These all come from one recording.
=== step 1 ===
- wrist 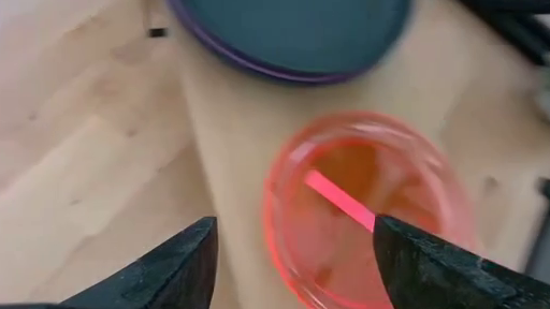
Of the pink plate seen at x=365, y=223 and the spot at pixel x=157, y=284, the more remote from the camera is the pink plate seen at x=365, y=223.
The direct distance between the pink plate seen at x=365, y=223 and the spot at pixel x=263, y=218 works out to 77 mm.
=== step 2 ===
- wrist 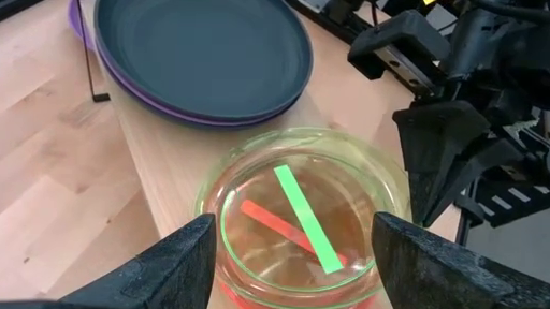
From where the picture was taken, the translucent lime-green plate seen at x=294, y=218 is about 296 mm away.
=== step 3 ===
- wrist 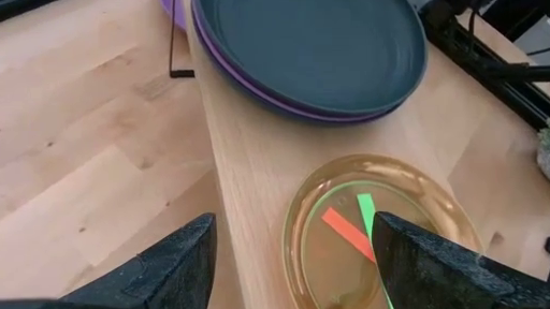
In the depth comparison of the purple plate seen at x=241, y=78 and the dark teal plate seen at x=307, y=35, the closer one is the purple plate.
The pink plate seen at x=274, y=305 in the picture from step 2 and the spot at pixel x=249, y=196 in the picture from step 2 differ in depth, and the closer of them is the pink plate seen at x=274, y=305 in the picture from step 2.
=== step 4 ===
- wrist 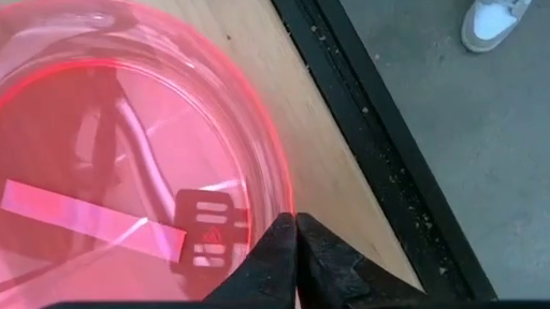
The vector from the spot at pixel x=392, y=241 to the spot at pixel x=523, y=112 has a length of 806 mm.
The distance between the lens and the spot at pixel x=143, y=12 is 133 mm.
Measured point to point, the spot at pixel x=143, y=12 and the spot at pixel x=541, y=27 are 885 mm apart.
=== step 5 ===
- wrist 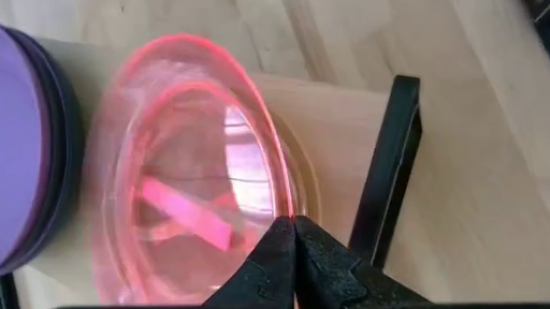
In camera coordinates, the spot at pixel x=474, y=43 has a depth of 317 mm.
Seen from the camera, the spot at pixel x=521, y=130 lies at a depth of 298 mm.
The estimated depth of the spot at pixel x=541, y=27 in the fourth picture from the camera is 745 mm.
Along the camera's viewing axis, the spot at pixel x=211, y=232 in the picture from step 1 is 94 mm out.
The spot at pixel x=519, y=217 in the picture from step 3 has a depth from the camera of 515 mm.
